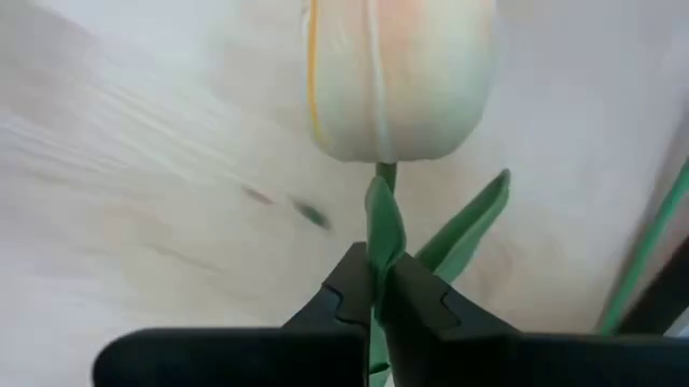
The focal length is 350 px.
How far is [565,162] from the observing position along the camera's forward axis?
0.534ft

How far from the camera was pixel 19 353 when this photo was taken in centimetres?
19.2

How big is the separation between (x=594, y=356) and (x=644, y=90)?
0.175 m

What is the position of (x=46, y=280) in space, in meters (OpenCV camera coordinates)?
(-0.158, 0.045, 0.182)

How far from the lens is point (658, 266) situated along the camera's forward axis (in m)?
0.175

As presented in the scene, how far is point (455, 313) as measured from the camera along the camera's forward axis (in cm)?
6.3

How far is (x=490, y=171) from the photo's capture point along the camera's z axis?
16.4 cm

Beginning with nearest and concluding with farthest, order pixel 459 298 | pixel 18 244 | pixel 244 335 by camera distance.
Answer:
pixel 244 335, pixel 459 298, pixel 18 244

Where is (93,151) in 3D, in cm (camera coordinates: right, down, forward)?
(-12.2, -2.1, 16.6)

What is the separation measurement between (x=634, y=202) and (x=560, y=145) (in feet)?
0.161

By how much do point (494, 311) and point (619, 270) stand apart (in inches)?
2.60

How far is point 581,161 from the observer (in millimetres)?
163

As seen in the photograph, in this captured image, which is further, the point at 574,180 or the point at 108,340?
the point at 108,340

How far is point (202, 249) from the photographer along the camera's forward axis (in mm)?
176

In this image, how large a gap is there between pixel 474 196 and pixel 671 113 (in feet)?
0.313

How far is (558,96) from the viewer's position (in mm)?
156

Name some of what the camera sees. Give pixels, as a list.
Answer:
- peach tulip (398,74)

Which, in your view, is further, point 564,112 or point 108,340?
point 108,340
